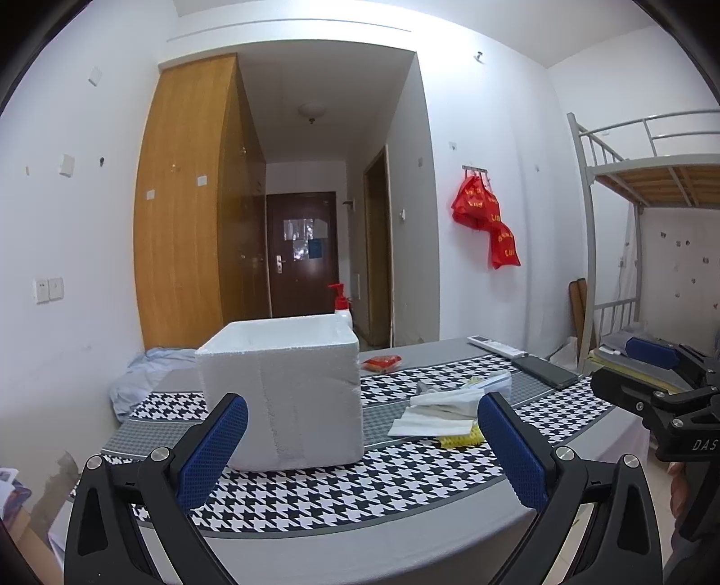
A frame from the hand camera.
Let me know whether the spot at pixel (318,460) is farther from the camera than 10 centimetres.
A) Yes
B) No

A) Yes

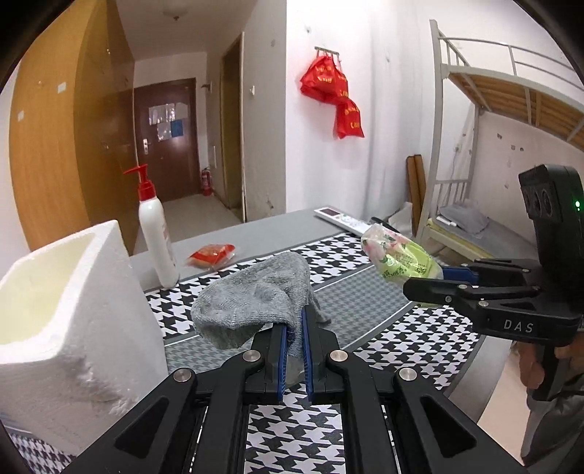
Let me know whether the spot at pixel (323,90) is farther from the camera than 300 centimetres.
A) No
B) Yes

A) No

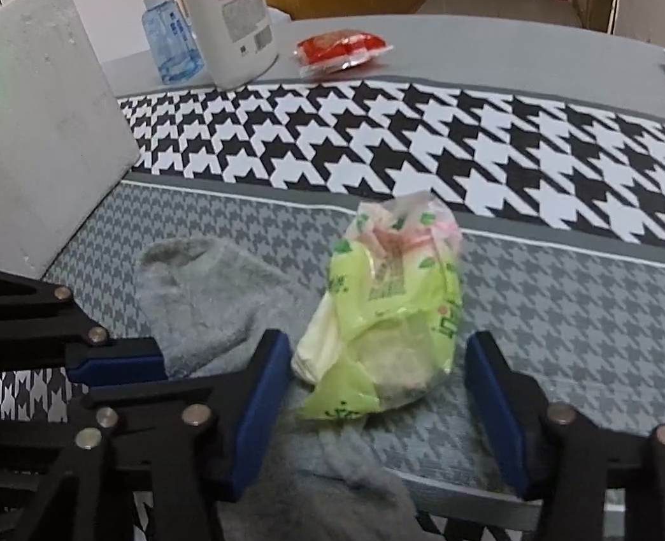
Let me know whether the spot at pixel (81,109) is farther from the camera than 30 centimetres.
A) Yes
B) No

B) No

